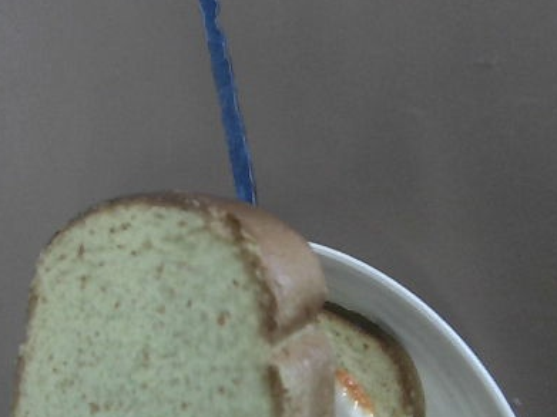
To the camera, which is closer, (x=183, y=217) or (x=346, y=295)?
(x=183, y=217)

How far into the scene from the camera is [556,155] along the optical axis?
24.5 centimetres

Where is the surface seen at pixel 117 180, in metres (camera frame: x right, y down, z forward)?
(-0.081, -0.014, 0.324)

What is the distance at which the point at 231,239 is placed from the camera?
0.141 meters

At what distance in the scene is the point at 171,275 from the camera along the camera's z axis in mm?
145

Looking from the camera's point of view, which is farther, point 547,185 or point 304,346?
point 547,185

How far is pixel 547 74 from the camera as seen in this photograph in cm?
24.7

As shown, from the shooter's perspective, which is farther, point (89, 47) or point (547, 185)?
point (89, 47)

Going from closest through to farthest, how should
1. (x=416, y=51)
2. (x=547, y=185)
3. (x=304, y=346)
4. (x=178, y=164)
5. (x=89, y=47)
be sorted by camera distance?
(x=304, y=346) → (x=547, y=185) → (x=416, y=51) → (x=178, y=164) → (x=89, y=47)

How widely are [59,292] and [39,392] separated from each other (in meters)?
0.025

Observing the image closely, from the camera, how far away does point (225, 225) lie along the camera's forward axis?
142 mm

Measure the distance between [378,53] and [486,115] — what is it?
1.97 inches

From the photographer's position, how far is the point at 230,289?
0.140 metres

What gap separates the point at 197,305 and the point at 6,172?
0.838 feet

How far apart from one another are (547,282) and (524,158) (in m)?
0.045

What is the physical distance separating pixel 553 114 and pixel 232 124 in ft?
0.427

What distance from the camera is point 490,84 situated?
0.255 meters

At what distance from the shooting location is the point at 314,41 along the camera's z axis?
28.5 centimetres

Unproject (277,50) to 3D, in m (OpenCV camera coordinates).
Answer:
(-0.001, -0.070, 0.291)

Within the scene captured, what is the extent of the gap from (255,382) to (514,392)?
0.142 meters

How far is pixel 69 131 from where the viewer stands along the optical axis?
339 millimetres

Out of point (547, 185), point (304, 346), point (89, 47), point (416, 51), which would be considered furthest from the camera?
point (89, 47)

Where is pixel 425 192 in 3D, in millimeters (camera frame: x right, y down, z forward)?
(56, -6, 262)
